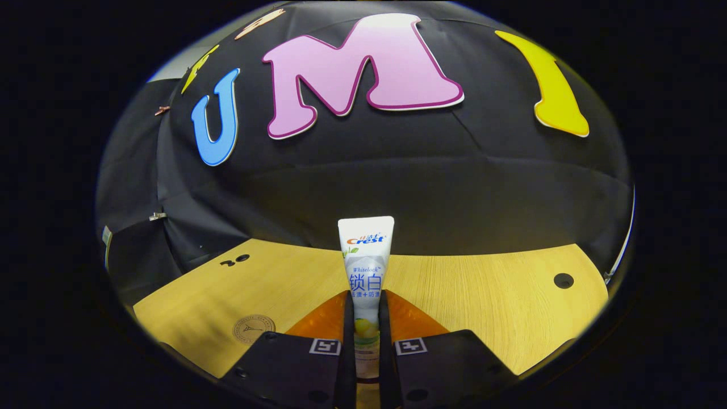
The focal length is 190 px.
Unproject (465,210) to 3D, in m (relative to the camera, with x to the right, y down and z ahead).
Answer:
(0.185, 0.002, 0.298)

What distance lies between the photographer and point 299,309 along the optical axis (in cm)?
27.3

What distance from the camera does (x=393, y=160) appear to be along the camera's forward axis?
0.949 ft

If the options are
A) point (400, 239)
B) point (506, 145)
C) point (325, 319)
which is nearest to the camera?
point (325, 319)

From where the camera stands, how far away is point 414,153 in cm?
27.2

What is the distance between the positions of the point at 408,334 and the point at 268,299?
35.0 cm

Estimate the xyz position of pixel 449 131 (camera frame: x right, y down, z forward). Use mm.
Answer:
(132, -136, 237)

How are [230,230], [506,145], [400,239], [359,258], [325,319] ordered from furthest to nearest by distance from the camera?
[230,230] → [400,239] → [506,145] → [359,258] → [325,319]

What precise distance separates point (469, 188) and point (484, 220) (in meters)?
0.085

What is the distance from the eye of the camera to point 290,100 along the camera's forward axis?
0.882 feet

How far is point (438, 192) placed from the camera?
297 mm

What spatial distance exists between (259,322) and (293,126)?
0.418 metres

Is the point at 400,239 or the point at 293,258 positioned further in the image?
the point at 293,258

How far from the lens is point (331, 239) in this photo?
461 mm

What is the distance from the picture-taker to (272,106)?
283mm

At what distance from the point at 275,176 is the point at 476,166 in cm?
41.0

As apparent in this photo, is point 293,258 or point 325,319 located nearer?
point 325,319

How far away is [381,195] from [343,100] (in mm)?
203

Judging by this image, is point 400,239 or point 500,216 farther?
point 400,239

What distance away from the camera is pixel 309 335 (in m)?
0.070

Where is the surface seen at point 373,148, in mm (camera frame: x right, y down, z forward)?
(16, -114, 288)

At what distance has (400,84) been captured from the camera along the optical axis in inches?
8.55

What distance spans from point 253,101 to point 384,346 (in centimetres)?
48.8
